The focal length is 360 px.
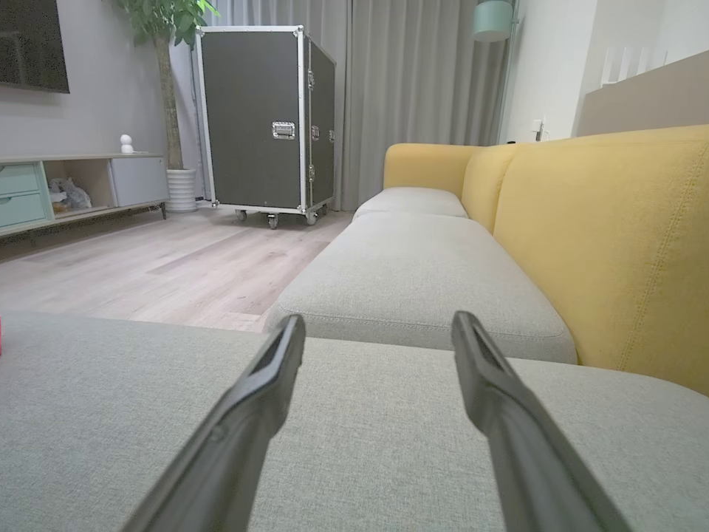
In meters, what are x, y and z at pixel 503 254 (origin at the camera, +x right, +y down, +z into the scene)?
(0.416, -0.032, 1.003)

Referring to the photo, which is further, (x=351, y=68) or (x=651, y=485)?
(x=351, y=68)

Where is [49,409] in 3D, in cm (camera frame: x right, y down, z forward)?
(-26.5, 12.5, 31.3)

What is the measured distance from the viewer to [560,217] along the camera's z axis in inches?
31.78

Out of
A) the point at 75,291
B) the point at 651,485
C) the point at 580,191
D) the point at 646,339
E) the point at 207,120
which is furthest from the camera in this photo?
the point at 207,120

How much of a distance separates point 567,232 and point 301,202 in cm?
211.0

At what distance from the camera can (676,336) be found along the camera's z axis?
0.49m

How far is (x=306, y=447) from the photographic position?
276 mm

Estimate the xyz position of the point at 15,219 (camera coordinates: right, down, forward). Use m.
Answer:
(-1.691, -0.230, 1.872)

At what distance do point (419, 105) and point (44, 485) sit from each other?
11.748ft

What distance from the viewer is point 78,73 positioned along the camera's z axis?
2.52 meters

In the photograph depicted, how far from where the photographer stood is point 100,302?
56.78 inches

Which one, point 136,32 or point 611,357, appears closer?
point 611,357

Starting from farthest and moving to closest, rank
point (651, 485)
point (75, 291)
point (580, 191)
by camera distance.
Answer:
point (75, 291), point (580, 191), point (651, 485)

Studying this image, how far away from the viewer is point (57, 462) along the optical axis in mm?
258

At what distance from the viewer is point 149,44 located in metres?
3.09

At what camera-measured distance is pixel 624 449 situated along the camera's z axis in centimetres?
28.8

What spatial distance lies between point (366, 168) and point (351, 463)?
3.47 metres

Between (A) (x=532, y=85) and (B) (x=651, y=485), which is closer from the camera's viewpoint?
(B) (x=651, y=485)

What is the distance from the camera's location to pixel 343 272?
30.26 inches

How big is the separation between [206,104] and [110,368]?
259.7 cm

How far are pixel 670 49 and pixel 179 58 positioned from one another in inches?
138.93

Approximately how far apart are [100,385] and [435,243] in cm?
82.6
